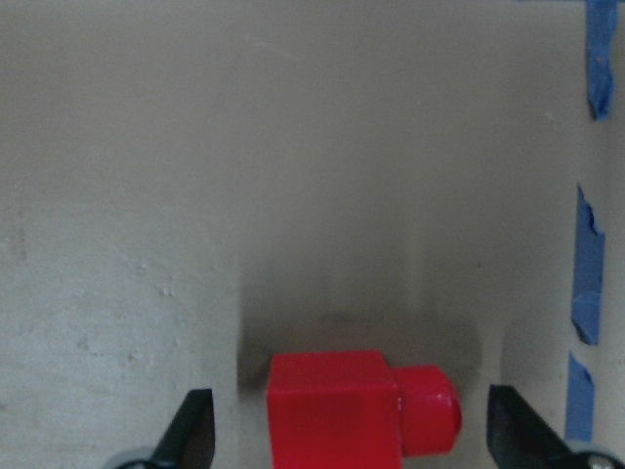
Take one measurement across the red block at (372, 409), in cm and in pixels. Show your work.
True size ~ 5.7 cm
Edge pixels: (268, 409), (459, 409)
Size in pixels = 459 - 268 = 191 px
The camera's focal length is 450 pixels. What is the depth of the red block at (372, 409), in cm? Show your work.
Depth = focal length * true size / size in pixels = 450 * 5.7 / 191 = 13.4 cm
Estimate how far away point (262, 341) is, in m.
0.156
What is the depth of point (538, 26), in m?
0.146
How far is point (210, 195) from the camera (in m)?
0.151
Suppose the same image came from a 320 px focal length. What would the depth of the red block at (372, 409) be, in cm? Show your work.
Depth = focal length * true size / size in pixels = 320 * 5.7 / 191 = 9.5 cm
